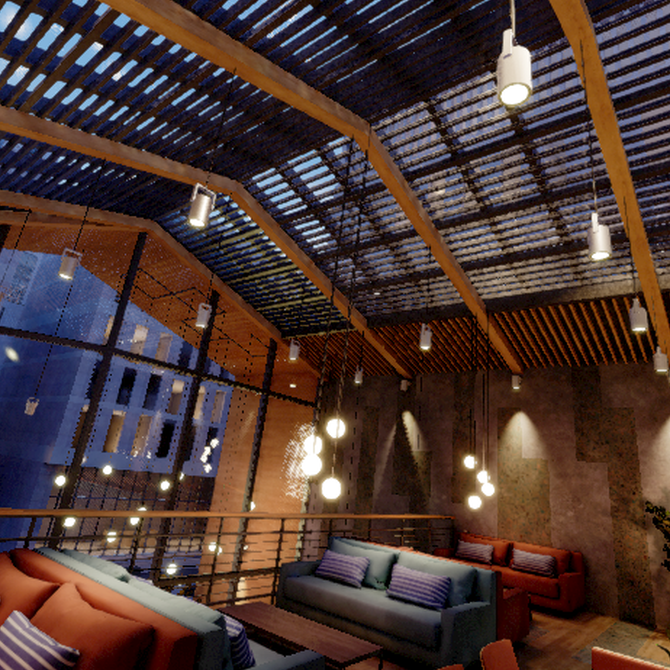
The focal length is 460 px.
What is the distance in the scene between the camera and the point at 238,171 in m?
7.43

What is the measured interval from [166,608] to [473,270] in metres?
6.62

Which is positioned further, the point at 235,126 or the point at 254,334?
the point at 254,334

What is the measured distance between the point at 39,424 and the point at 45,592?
1363 inches

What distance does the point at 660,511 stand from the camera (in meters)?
7.38

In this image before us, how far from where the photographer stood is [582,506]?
335 inches

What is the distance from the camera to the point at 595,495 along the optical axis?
27.6 feet

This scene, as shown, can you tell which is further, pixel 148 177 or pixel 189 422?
pixel 189 422

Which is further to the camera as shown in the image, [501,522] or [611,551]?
[501,522]

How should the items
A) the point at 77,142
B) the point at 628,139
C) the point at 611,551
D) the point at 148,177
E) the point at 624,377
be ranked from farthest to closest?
the point at 624,377 → the point at 611,551 → the point at 148,177 → the point at 77,142 → the point at 628,139

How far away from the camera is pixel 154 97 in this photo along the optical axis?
16.9ft

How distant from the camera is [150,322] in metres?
35.1

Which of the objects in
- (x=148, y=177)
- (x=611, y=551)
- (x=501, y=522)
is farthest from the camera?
(x=501, y=522)

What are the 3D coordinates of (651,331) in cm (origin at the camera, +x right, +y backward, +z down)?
(550, -795, -9)

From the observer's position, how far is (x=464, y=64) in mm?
4962

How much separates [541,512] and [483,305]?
4.06 meters

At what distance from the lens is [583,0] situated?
157 inches

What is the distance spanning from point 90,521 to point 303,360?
1379 inches

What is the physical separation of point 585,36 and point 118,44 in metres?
4.47

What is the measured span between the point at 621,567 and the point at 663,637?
1.09m

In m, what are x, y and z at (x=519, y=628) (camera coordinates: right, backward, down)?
(2.20, -5.71, 3.46)

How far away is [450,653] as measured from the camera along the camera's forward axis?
14.7 feet

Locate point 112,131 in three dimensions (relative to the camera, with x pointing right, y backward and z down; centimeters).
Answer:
(-284, -581, -262)
